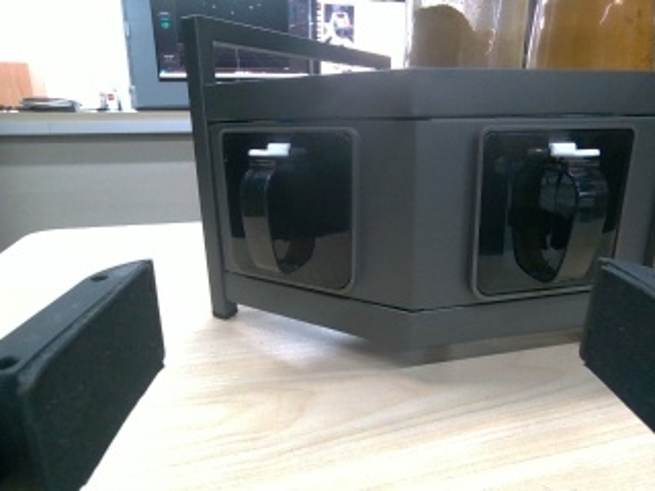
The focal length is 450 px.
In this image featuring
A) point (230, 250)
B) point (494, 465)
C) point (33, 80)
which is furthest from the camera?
point (33, 80)

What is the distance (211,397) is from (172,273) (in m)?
0.168

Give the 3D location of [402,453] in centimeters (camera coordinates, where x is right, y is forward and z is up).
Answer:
(2.5, 14.7, -6.9)

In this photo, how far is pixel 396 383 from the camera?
188 mm

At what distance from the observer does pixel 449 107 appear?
161 mm

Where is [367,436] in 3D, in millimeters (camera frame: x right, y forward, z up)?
(14, 155, -67)

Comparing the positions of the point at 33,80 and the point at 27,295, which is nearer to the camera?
the point at 27,295

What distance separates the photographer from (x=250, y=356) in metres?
0.209

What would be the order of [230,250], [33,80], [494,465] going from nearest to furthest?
[494,465], [230,250], [33,80]

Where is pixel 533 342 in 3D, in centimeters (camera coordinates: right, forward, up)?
(10.2, 22.1, -4.8)

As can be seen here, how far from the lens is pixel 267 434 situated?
0.156 metres

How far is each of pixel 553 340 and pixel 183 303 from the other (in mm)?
207

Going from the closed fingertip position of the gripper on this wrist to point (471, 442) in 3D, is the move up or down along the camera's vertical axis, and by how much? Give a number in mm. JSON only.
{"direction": "down", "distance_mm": 60}

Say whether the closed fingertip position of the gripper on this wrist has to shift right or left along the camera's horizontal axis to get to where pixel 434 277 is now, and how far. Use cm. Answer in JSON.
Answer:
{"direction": "right", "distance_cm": 3.3}

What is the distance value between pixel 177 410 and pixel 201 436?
0.020m

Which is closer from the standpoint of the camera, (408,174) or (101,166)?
(408,174)

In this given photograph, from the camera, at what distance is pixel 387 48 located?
187.8cm

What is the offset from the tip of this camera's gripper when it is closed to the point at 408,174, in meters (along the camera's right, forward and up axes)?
(0.020, 0.052, 0.034)

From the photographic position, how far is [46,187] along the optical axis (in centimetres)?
143.2

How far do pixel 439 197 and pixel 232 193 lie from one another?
3.93 inches

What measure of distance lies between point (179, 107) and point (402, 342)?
1.750 meters

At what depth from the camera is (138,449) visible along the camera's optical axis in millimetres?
149

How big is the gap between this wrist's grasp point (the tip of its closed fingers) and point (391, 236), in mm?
64

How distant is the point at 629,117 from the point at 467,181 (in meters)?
0.079

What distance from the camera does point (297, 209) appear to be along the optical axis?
0.185 meters

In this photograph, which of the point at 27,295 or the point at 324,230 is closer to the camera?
the point at 324,230

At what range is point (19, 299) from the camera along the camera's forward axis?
280 mm
